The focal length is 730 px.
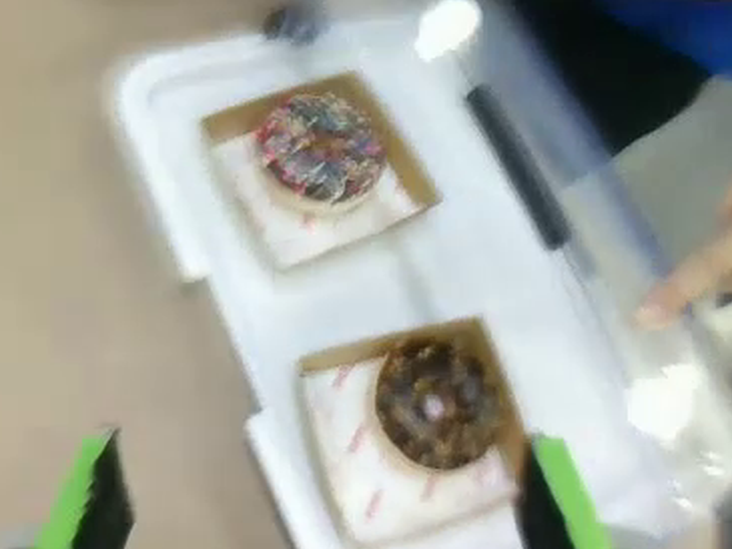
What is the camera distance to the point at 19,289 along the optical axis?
0.446 m

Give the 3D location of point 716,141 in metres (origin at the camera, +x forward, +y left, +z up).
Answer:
(2.169, -1.154, 0.423)

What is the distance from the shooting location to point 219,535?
43.1cm

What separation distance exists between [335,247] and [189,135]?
136mm

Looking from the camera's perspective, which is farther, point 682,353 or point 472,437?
point 472,437

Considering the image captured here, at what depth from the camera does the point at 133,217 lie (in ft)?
1.609

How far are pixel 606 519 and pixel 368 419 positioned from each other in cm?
19.7

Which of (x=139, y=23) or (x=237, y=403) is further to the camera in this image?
(x=139, y=23)

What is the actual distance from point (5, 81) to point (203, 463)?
32.6cm

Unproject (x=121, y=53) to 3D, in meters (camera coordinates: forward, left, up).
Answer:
(0.539, 0.193, 0.177)

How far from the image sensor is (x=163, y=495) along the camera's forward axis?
0.429 metres

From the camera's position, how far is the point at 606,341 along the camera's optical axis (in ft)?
1.164

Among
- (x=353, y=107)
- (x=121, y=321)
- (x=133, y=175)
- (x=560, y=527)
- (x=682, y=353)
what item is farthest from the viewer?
(x=353, y=107)

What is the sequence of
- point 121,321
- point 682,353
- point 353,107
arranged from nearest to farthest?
point 682,353, point 121,321, point 353,107

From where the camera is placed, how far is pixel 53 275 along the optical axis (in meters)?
0.457

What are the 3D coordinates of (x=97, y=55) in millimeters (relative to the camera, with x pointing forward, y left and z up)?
(532, 212, 174)

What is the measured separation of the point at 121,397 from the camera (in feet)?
1.453

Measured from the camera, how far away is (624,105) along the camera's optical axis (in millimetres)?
697

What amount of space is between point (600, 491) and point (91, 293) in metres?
0.399

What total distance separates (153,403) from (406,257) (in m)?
0.211

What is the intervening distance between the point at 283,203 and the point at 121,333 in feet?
0.475

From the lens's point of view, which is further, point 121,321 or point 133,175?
point 133,175

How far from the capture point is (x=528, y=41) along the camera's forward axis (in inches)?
17.51
